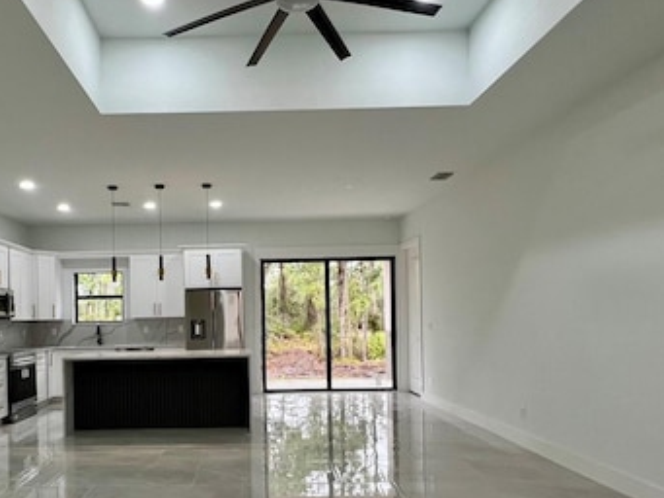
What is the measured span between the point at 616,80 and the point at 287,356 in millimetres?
6008

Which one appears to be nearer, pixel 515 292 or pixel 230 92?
pixel 230 92

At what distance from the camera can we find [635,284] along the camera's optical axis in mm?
3912

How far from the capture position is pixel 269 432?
5467 millimetres

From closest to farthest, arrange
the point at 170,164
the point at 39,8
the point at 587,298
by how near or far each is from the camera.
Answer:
the point at 39,8 < the point at 587,298 < the point at 170,164

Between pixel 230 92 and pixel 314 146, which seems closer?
pixel 230 92

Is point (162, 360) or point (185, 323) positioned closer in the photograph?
point (162, 360)

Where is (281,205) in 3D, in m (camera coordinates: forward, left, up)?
(7.52, 0.79, 0.59)

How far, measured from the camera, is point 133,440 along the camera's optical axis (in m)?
4.93

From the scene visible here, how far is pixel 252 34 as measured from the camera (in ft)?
13.5

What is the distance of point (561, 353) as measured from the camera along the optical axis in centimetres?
462

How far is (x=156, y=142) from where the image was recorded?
15.1 feet

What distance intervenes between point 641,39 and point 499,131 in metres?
1.53

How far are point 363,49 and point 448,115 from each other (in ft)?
2.92

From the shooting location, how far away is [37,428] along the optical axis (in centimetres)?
547

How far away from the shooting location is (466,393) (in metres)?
6.40

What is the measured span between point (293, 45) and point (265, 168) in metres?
1.66

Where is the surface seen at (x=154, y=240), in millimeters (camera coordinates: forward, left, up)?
(8340, 2984, 134)

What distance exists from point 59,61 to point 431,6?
214 centimetres

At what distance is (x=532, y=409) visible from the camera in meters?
4.98

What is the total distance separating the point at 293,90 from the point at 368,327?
5.51 meters

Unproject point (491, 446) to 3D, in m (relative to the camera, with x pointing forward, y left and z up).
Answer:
(5.03, -1.45, -1.88)

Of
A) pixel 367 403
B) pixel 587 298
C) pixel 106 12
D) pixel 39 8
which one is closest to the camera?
pixel 39 8
